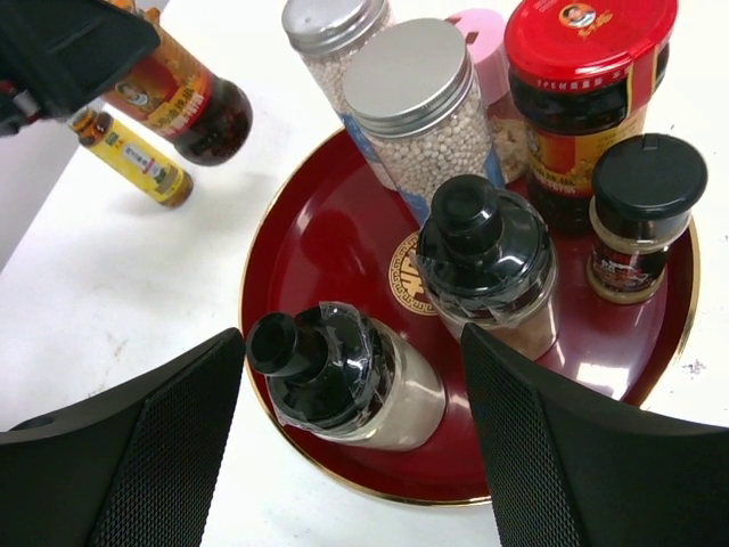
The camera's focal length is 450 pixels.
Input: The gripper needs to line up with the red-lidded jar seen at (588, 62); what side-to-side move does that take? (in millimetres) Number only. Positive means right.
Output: 93
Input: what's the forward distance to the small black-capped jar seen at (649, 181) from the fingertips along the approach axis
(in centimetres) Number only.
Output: 6.1
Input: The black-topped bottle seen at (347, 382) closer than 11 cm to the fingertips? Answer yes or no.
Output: Yes
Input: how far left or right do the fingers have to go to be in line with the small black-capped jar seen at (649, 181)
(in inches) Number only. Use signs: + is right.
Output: 4.7
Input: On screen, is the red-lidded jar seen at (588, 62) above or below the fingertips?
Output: Above
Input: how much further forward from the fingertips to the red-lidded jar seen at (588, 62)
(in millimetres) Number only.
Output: 96
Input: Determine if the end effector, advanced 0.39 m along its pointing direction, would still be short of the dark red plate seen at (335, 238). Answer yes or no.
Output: No
